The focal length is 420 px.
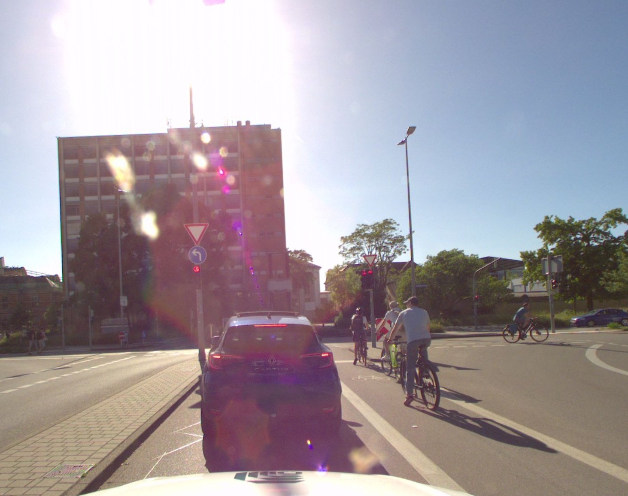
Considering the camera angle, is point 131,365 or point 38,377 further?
point 131,365

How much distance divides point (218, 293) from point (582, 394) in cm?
5854

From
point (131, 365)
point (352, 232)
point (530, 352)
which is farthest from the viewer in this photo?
point (352, 232)

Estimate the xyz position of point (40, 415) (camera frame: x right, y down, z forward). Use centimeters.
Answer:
(-455, 270, 607)

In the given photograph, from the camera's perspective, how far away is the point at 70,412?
20.1 ft

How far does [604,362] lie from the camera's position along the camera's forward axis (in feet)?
39.6

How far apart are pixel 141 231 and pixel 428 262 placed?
34.2m

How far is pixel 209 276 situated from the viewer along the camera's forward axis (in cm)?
5320

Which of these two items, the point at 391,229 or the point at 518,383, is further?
the point at 391,229

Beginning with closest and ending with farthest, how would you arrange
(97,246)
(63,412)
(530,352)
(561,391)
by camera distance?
(63,412) → (561,391) → (530,352) → (97,246)

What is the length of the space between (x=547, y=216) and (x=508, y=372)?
45193mm

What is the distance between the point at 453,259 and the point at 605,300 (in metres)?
20.9

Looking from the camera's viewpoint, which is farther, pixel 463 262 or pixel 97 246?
pixel 97 246

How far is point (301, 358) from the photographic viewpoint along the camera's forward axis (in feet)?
16.1

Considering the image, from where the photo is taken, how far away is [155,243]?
4917cm

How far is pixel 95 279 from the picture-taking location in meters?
47.1

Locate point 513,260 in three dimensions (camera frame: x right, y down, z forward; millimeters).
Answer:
(33731, 2712, 77646)

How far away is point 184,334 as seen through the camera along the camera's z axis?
160 feet

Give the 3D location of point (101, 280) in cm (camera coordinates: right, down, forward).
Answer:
(-2594, 379, 4761)

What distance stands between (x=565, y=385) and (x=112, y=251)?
4895cm

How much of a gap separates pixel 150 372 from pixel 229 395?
24.6 feet

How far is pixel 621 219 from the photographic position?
4946cm

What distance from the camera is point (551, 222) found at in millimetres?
50074
